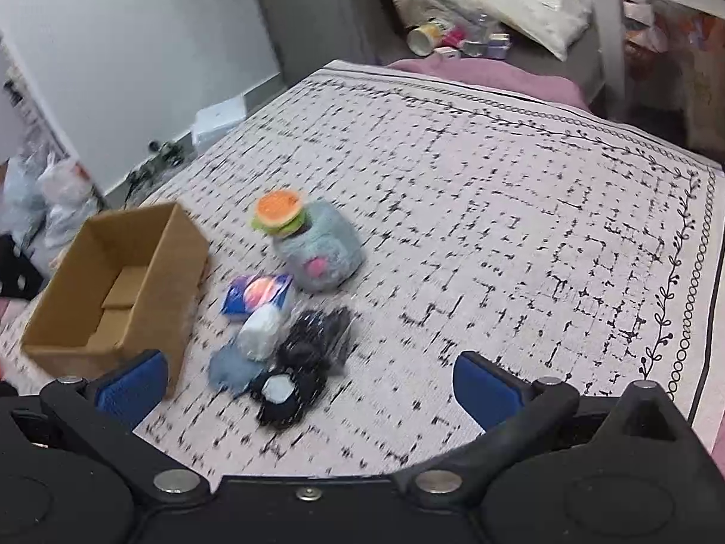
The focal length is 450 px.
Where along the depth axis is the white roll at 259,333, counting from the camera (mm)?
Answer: The depth is 381 mm.
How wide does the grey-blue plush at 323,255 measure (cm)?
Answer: About 7.7 cm across.
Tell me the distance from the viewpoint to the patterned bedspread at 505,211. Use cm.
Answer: The depth is 45.7 cm.
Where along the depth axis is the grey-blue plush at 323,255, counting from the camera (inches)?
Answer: 16.2 in from the camera.
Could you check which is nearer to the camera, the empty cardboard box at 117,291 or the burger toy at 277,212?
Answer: Closer: the burger toy
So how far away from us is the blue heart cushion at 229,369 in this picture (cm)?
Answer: Approximately 40.0 cm.
